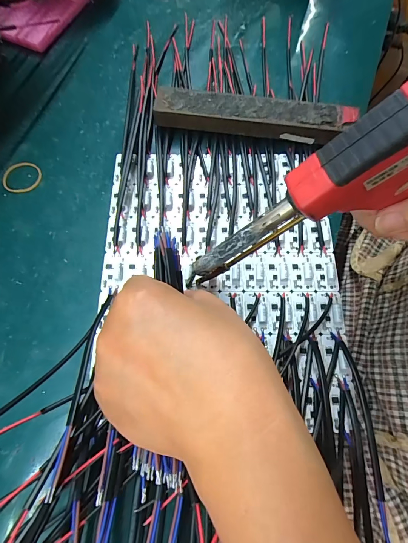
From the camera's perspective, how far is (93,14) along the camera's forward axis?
1.205 ft

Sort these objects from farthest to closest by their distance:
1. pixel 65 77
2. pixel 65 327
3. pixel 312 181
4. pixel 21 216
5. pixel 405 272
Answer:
pixel 65 77 → pixel 405 272 → pixel 21 216 → pixel 65 327 → pixel 312 181

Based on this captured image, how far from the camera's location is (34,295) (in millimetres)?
239

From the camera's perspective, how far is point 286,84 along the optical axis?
319 millimetres

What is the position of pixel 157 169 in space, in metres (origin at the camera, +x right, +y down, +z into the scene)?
(-0.044, -0.097, 0.279)

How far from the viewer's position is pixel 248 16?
358 mm

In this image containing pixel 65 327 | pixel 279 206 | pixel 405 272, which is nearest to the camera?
pixel 279 206

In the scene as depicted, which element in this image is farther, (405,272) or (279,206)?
(405,272)

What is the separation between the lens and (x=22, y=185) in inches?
10.94

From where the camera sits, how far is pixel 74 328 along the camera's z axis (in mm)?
229

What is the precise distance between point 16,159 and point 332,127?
30.1 cm

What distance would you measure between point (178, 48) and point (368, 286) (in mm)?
346

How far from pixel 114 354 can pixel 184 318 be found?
0.037 meters

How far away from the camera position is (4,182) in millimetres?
278

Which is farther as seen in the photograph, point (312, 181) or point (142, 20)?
point (142, 20)

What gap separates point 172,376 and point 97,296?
139 millimetres

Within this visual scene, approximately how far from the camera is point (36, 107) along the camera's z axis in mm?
312

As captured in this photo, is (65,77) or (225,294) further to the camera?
(65,77)

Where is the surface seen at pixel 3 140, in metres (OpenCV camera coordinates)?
(-0.200, -0.130, 0.295)

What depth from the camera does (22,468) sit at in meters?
0.196

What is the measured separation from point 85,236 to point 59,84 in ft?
0.628

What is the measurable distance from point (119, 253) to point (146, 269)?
0.094 ft

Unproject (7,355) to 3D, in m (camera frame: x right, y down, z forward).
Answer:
(-0.152, 0.066, 0.223)
